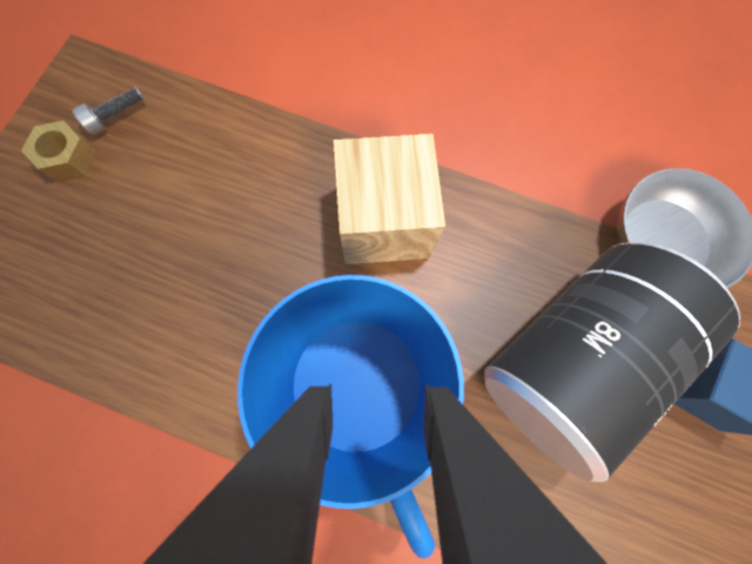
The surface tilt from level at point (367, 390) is 0°.
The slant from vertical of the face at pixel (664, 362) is 75°.
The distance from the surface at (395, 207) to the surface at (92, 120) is 22 cm.
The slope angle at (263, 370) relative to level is 88°.
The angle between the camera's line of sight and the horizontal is 76°.
